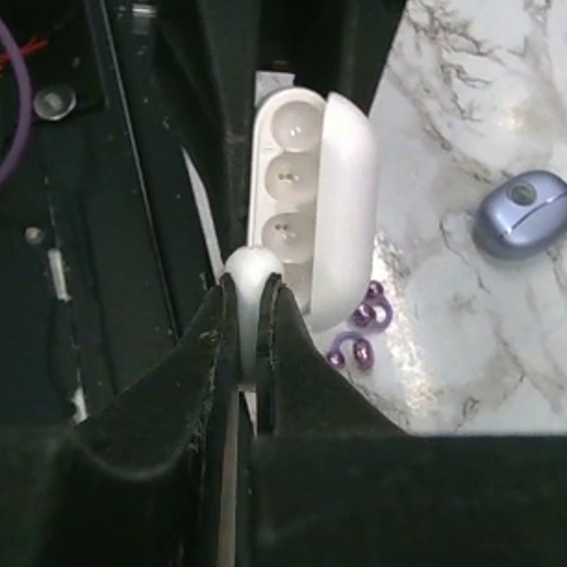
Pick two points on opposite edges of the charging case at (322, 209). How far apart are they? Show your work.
Actual size ≈ 3.4 cm
Edge pixels: (251, 206), (375, 212)
Size in pixels = √((375 - 251)² + (212 - 206)²) = 124 px
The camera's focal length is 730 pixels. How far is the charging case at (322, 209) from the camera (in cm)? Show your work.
Depth = focal length × actual size / size in pixels = 730 × 3.4 / 124 = 20.0 cm
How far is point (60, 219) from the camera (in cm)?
48.5
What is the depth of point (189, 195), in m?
0.49
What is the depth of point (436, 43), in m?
0.53
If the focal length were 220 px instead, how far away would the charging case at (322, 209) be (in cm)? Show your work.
Depth = focal length × actual size / size in pixels = 220 × 3.4 / 124 = 6.0 cm
